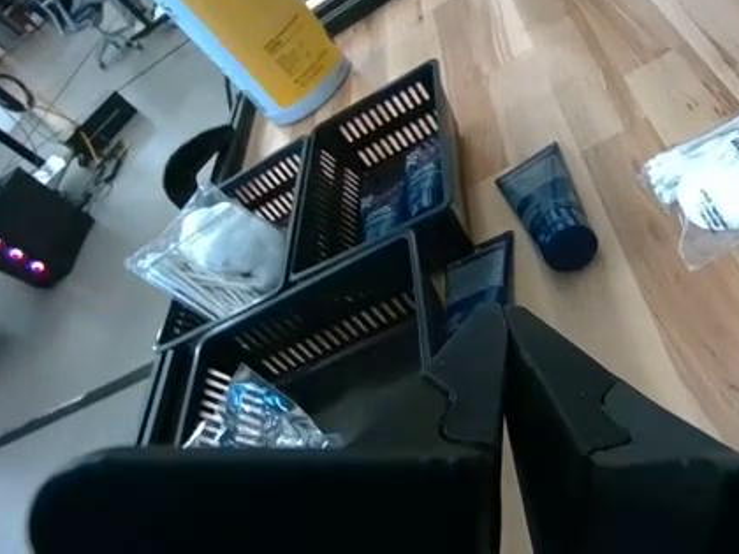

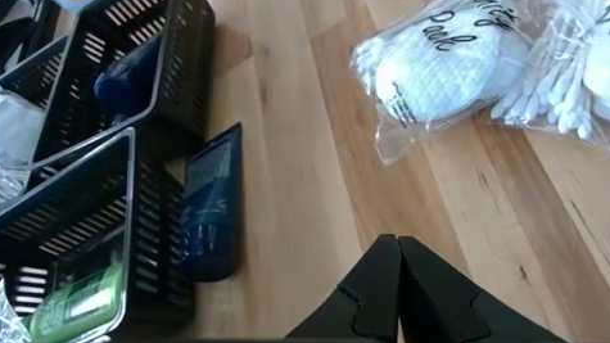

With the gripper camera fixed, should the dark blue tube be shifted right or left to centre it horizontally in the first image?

Left

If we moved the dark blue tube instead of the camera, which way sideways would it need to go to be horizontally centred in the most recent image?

Right

